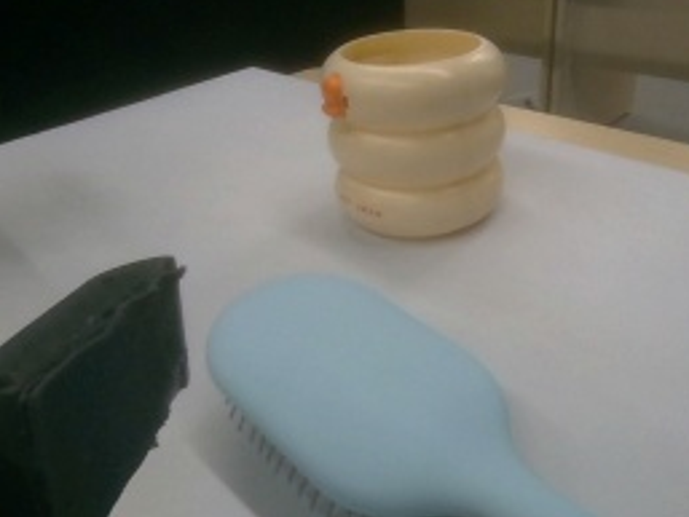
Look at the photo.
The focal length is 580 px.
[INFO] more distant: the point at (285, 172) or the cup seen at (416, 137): point at (285, 172)
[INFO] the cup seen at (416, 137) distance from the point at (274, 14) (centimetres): 127
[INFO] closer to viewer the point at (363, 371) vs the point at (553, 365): point at (363, 371)
